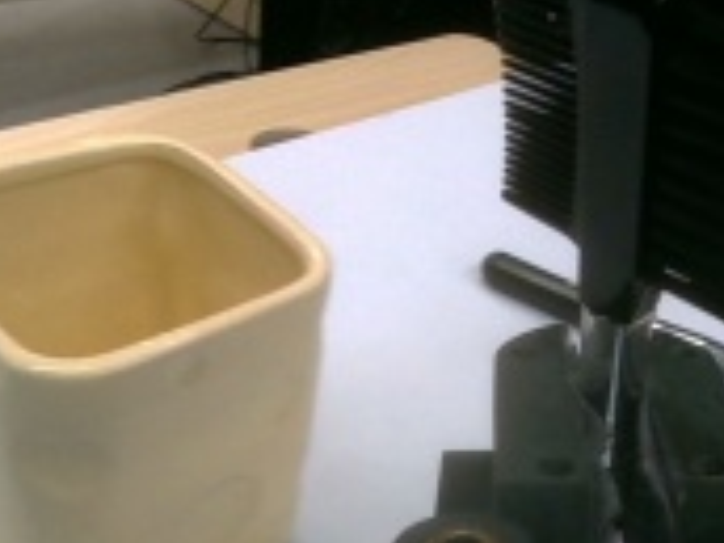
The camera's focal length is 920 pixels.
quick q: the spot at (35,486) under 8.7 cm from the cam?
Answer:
no
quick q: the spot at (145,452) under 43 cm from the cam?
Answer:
yes
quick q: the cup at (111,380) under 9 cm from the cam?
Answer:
no
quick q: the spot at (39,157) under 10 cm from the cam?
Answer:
no
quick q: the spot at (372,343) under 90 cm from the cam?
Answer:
yes
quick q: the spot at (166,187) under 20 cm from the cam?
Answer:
no
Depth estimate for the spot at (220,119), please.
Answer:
54.8 cm
